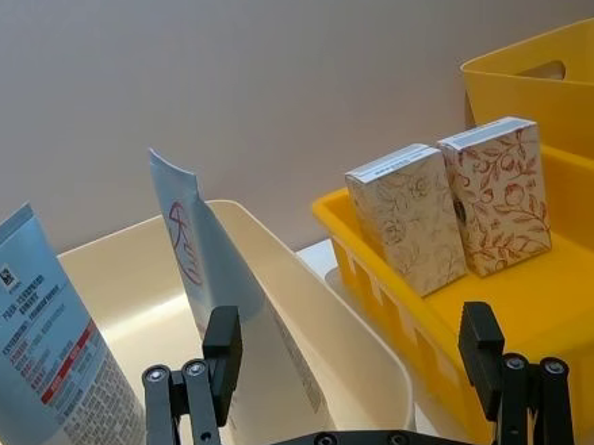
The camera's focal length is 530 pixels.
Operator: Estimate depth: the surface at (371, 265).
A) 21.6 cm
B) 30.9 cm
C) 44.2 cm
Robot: B)
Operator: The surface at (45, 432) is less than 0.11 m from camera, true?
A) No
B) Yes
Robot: A)
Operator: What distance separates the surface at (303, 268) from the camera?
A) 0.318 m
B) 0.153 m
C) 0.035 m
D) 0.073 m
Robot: A)
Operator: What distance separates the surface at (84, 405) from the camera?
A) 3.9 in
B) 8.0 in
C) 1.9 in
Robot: B)
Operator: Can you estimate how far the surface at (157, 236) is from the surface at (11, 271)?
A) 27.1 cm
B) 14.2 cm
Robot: A)
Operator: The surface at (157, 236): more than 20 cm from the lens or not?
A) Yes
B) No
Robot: A)
